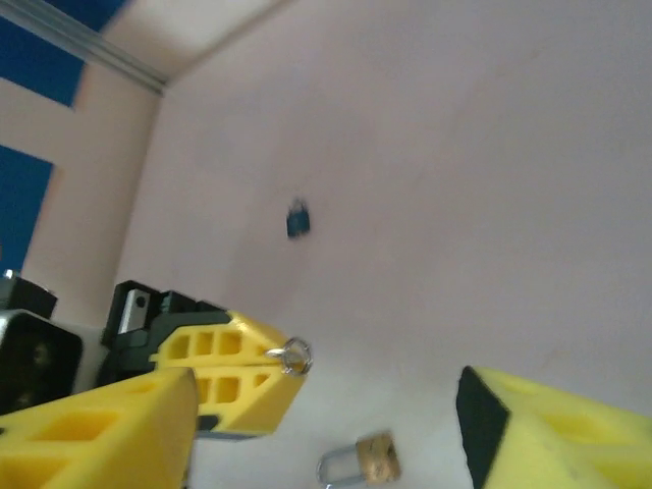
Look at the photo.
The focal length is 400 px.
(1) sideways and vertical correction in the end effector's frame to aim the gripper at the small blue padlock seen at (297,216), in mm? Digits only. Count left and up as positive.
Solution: (31, -85)
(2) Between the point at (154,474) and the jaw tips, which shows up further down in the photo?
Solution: the point at (154,474)
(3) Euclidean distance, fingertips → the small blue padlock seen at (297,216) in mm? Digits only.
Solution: 320
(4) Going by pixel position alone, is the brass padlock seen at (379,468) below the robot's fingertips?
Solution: yes
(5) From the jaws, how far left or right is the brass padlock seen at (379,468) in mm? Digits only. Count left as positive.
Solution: -36
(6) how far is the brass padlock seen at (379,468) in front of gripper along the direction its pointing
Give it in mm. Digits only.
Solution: 107
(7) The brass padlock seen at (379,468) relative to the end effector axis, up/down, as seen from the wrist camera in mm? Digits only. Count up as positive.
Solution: -189
